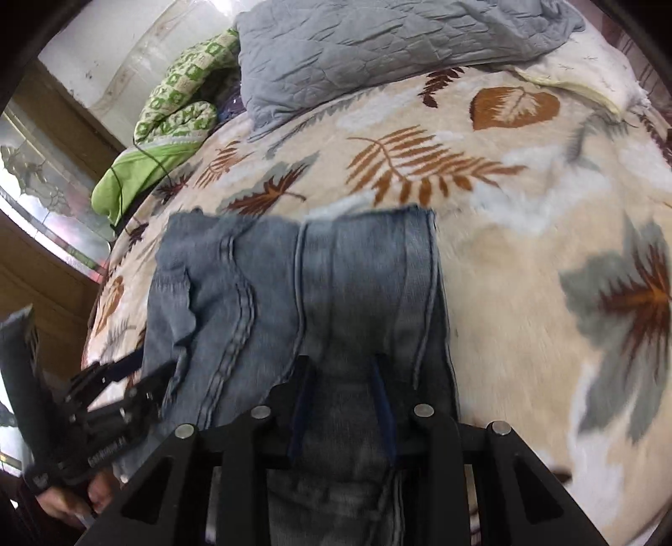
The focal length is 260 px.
Between the surface at <513, 135> and the surface at <464, 350>, the distance is 21.2 cm.
Along the optical axis, the surface at <464, 350> lies beyond the surface at <289, 435> by 4.6 cm.
The real-world distance between the surface at <143, 382> and the surface at <129, 284> is approximately 33.1 cm.
Seen from the camera, the surface at <143, 382> lies at a depth of 13.6 cm.
The distance from the surface at <329, 328> to the surface at <289, 435> is 5.9 cm.
The image puts the surface at <329, 328> at a depth of 12.1 cm.
From where the picture was taken, the surface at <177, 476> is about 4.5 cm away.
The surface at <129, 284> is at a depth of 35.0 cm.
